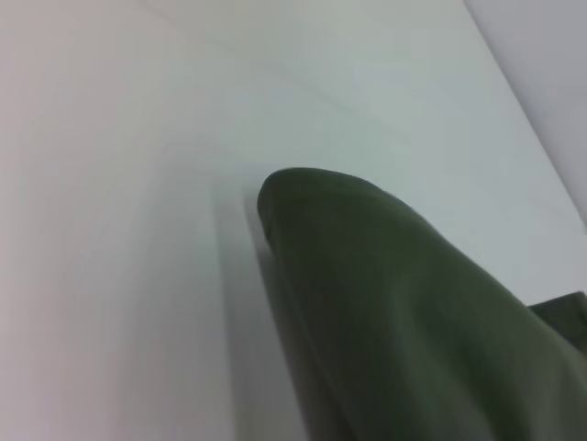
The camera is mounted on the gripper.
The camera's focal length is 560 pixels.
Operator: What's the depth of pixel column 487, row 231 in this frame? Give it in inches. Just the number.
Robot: 19.4
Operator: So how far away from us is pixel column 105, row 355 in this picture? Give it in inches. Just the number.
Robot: 7.2
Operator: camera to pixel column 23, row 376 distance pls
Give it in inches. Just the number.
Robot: 6.4
